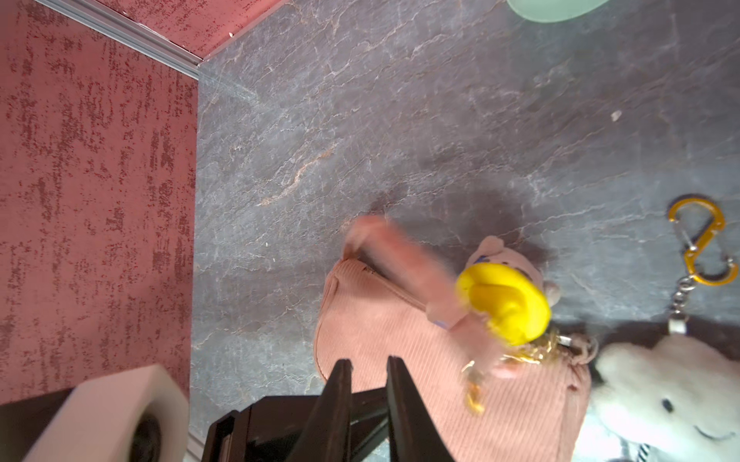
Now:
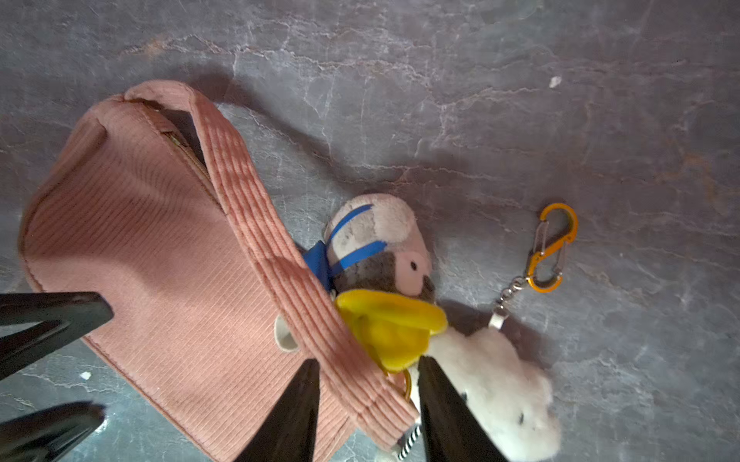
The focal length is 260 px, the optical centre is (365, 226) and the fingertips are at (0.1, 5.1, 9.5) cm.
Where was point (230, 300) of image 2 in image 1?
[429, 363]
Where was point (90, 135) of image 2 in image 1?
[333, 285]
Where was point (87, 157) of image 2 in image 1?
[333, 298]
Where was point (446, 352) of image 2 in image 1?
[627, 364]
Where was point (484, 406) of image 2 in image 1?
[695, 409]
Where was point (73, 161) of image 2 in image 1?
[328, 302]
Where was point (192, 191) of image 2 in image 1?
[386, 296]
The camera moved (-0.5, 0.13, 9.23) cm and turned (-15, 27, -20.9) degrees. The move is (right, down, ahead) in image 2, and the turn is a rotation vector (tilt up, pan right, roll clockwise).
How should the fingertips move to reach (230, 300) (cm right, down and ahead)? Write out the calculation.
Match in image 1: (429, 363)
Lens distortion: small, but non-square pixels can throw off triangulation
Estimated depth ≈ 17.5 cm
Right of the camera ≈ -9.1 cm
Down from the camera ≈ 4.7 cm
From the fingertips = (right, down, depth) - fingertips = (-9.1, 4.7, 17.5) - (0.1, 5.1, 9.5) = (-9.2, -0.4, 8.0) cm
Between the fingers? no
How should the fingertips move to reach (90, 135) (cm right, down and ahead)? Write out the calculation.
Match in image 1: (333, 285)
Lens distortion: small
With the camera's turn undone = (333, 285) rotated by (15, -27, 20.9) degrees = (183, 177)
Shift in x = 183 - 90 = 93 px
Pixels from centre = 183 - 365 = -182 px
Depth = (focal length · move right - pixels from centre · move ahead) / shift = (260 · (-0.5) - (-182) · 9.23) / 93 = (-130 - (-1679.86)) / 93 = 1549.86 / 93 = 16.7 cm
Right of the camera ≈ -17.7 cm
Down from the camera ≈ -5.4 cm
From the fingertips = (right, down, depth) - fingertips = (-17.7, -5.4, 16.7) - (0.1, 5.1, 9.5) = (-17.8, -10.5, 7.2) cm
Between the fingers? no
